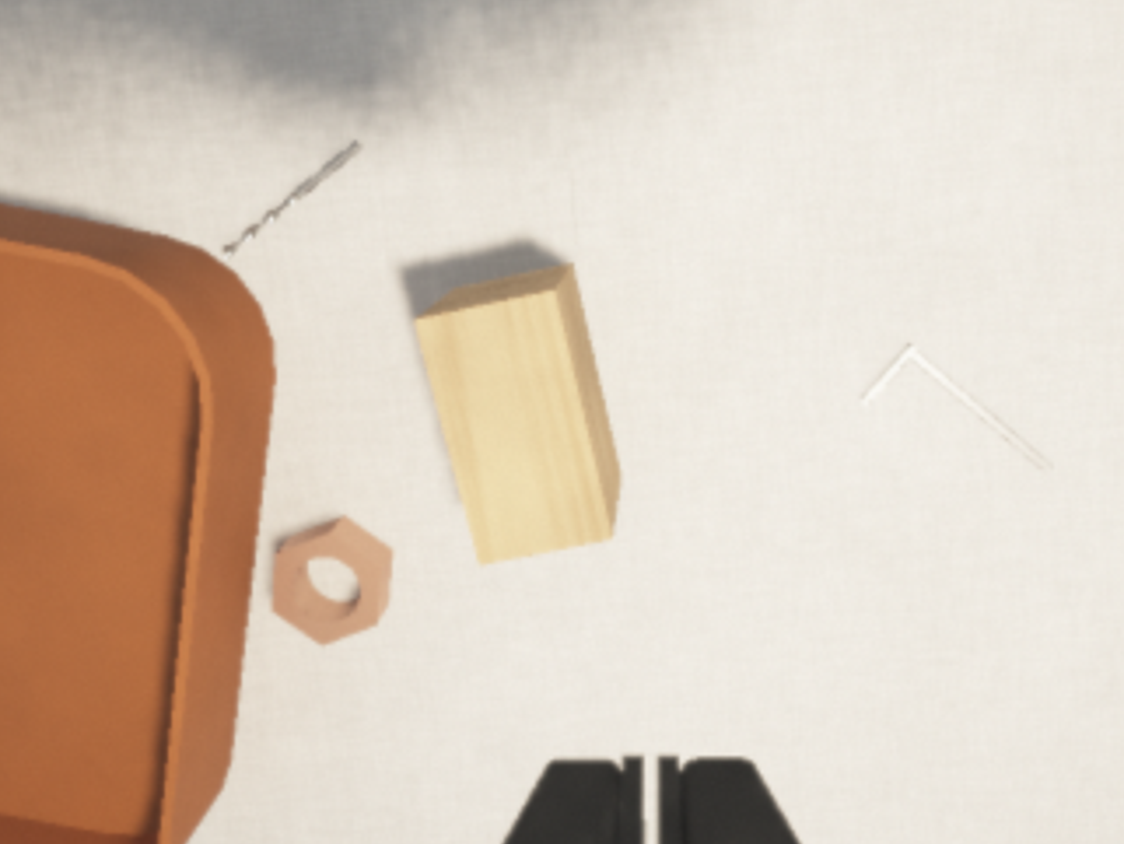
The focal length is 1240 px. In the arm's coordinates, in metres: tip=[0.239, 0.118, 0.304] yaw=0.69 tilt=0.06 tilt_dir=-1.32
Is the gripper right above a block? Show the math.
Block: at (523, 414)
Going straight down, the gripper lands at: (670, 299)
Offset right in the picture ≈ -0.044 m
Offset up in the picture ≈ -0.026 m
Picture right, in the arm's axes = (cos(yaw), sin(yaw)) = (cos(0.69), sin(0.69)) = (0.771, 0.637)
Picture up, in the arm's axes = (-sin(yaw), cos(yaw)) = (-0.637, 0.771)
Move = offset right · picture right + offset up · picture up = -0.044 · (0.771, 0.637) + (-0.026) · (-0.637, 0.771) = (-0.017, -0.048) m
New position = tip + move = (0.239, 0.118) + (-0.017, -0.048) = (0.222, 0.070) m
Length of the move = √((-0.017)² + (-0.048)²) = 0.051 m
Lined up (within 0.02 m)? 0.051 ≥ 0.02, so no
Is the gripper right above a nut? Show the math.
Nut: at (313, 600)
Going straight down, the gripper lands at: (670, 299)
Offset right in the picture ≈ -0.133 m
Offset up in the picture ≈ -0.111 m
Picture right, in the arm's axes = (cos(yaw), sin(yaw)) = (cos(0.69), sin(0.69)) = (0.771, 0.637)
Picture up, in the arm's axes = (-sin(yaw), cos(yaw)) = (-0.637, 0.771)
Move = offset right · picture right + offset up · picture up = -0.133 · (0.771, 0.637) + (-0.111) · (-0.637, 0.771) = (-0.032, -0.170) m
New position = tip + move = (0.239, 0.118) + (-0.032, -0.170) = (0.207, -0.052) m
Length of the move = √((-0.032)² + (-0.170)²) = 0.173 m
Lined up (within 0.02 m)? 0.173 ≥ 0.02, so no
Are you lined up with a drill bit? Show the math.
Drill bit: at (299, 194)
Going straight down, the gripper lands at: (670, 299)
Offset right in the picture ≈ -0.128 m
Offset up in the picture ≈ 0.037 m
Picture right, in the arm's axes = (cos(yaw), sin(yaw)) = (cos(0.69), sin(0.69)) = (0.771, 0.637)
Picture up, in the arm's axes = (-sin(yaw), cos(yaw)) = (-0.637, 0.771)
Move = offset right · picture right + offset up · picture up = -0.128 · (0.771, 0.637) + 0.037 · (-0.637, 0.771) = (-0.122, -0.053) m
New position = tip + move = (0.239, 0.118) + (-0.122, -0.053) = (0.117, 0.065) m
Length of the move = √((-0.122)² + (-0.053)²) = 0.133 m
Lined up (within 0.02 m)? 0.133 ≥ 0.02, so no
